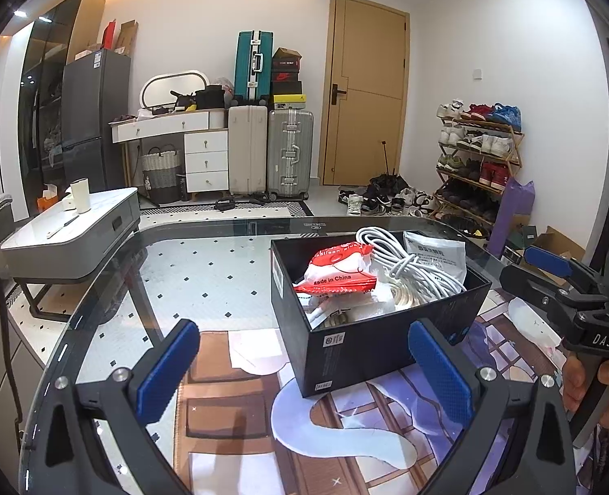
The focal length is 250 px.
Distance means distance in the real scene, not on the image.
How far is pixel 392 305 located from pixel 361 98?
250.6cm

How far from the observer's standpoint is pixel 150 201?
1.843 metres

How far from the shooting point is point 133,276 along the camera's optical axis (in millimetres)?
306

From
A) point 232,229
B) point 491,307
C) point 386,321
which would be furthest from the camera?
point 232,229

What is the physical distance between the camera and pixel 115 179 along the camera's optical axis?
1608 millimetres

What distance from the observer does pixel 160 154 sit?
160.7 centimetres

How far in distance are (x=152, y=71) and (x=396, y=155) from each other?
8.620 feet

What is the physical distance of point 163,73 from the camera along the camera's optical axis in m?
1.575

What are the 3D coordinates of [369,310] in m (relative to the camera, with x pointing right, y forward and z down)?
(0.049, 0.180, 0.047)

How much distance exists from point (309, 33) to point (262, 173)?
4.881 feet

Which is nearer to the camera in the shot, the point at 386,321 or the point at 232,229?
the point at 386,321

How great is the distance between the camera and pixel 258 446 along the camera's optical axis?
121 millimetres

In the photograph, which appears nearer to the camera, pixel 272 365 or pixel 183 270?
pixel 272 365

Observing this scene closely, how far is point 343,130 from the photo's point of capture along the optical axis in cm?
224.5

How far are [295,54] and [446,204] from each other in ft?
5.665

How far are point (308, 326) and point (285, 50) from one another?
216.6 cm

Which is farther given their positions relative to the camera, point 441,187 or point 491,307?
point 441,187

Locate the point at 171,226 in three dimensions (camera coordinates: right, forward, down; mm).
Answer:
(-253, 426, -40)

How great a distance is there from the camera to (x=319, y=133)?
222.4 cm

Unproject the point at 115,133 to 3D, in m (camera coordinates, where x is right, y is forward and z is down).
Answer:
(-1.480, 1.378, -0.890)

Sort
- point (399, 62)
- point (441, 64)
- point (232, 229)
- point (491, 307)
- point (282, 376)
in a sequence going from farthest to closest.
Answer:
point (399, 62) → point (441, 64) → point (232, 229) → point (491, 307) → point (282, 376)

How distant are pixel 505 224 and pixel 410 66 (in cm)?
201.5

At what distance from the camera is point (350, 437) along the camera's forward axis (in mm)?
130
